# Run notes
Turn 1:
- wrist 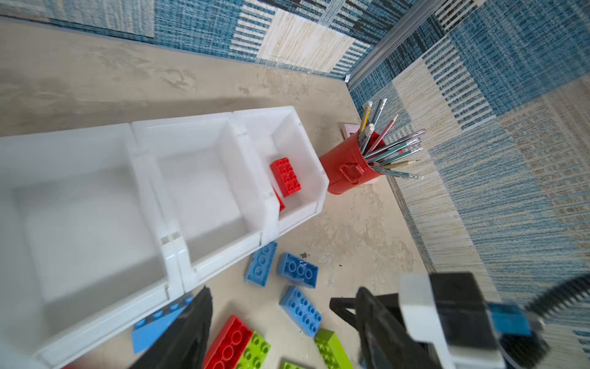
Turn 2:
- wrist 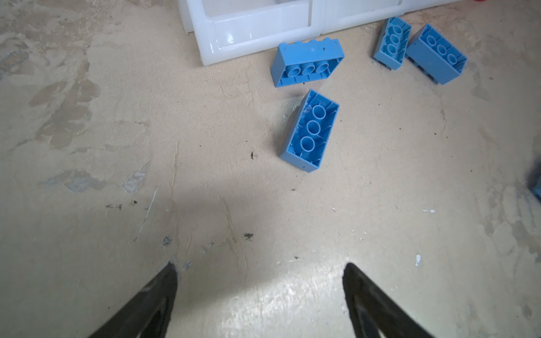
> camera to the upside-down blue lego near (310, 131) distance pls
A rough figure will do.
Its depth is about 18 cm.
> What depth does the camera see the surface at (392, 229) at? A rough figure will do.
Its depth is about 19 cm.
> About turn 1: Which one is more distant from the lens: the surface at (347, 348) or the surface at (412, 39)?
The surface at (412, 39).
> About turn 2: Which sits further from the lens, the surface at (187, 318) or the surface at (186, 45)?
My answer is the surface at (186, 45).
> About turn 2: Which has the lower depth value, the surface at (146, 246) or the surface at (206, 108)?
Pretty sure it's the surface at (146, 246).
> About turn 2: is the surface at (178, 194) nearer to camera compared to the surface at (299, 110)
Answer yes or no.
yes
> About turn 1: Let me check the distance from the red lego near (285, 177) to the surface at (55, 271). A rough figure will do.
About 30 cm apart.
